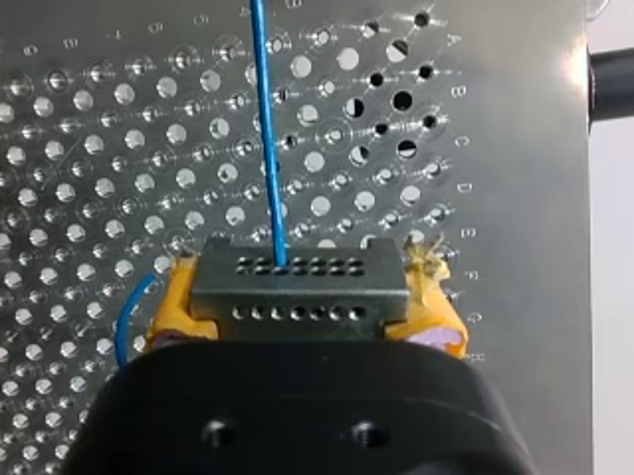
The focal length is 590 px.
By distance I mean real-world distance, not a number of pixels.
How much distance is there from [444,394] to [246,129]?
0.666 feet

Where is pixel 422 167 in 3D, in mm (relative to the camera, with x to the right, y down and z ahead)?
(46, -31, 260)

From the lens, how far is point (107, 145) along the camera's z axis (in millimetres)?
273

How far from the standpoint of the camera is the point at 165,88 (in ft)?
0.863

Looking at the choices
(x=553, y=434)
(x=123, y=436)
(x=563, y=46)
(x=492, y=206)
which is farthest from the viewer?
(x=553, y=434)

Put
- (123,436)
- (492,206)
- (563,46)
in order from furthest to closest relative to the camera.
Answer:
(492,206) > (563,46) > (123,436)

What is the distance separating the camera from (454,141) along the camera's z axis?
0.839ft

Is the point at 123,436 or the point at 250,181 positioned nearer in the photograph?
the point at 123,436

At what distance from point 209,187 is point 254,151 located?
2.8cm

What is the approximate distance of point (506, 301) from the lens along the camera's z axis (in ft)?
0.893

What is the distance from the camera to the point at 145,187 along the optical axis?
27.8cm

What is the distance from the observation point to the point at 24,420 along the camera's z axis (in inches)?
12.74

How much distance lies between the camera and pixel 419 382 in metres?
0.081

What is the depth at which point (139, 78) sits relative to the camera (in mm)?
263

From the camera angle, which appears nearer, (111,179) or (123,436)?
(123,436)

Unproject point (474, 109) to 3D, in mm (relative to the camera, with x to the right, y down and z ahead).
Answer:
(66, -53, 251)

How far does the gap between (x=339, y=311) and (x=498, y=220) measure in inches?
6.40

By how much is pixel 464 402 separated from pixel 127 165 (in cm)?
23.0

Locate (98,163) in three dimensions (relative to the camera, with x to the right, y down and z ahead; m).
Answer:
(-0.103, -0.035, 0.276)

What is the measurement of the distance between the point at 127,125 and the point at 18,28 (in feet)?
0.208

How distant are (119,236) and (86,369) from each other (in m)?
0.078

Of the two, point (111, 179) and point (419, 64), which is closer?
point (419, 64)

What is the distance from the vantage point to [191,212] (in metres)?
0.278
